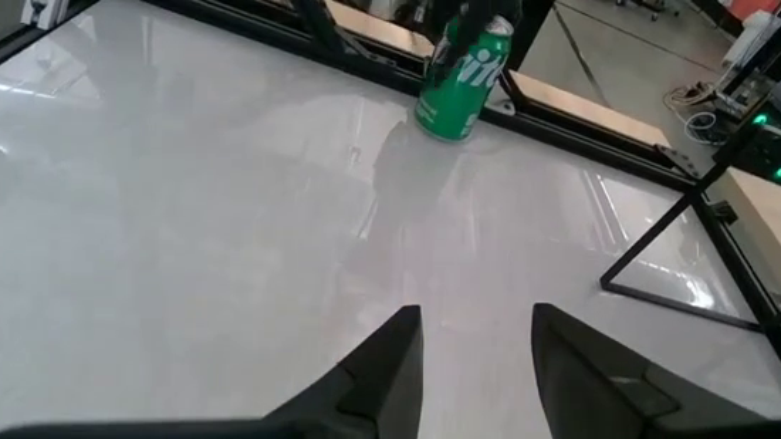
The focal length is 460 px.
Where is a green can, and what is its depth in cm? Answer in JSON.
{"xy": [452, 101], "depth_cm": 46.9}
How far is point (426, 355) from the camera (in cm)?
30.9
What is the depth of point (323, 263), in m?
0.331
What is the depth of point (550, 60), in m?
3.411
